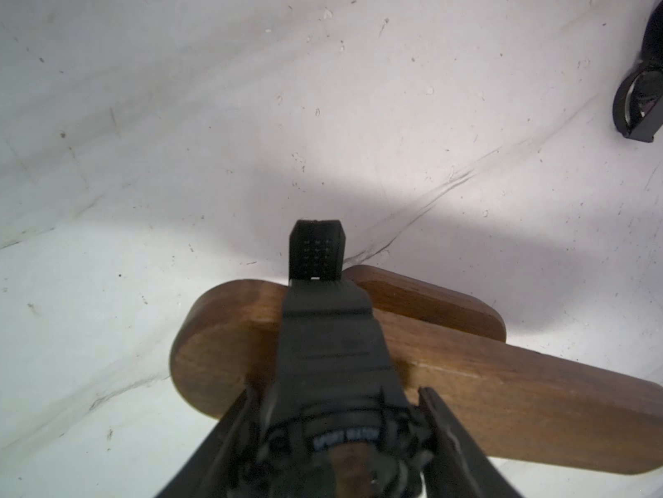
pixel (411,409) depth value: 6.7 centimeters.
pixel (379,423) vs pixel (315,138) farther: Pixel (315,138).
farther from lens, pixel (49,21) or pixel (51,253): Pixel (51,253).
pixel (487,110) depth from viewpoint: 17.0 centimeters.
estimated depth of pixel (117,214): 15.1 centimeters.
